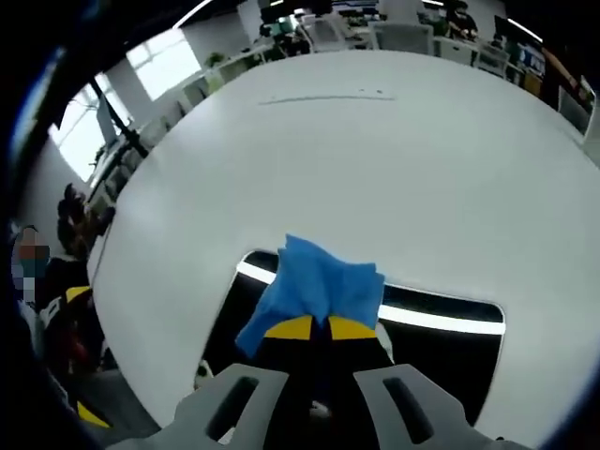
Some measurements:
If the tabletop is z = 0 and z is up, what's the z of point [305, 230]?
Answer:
0.0cm
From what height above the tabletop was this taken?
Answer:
14.5cm
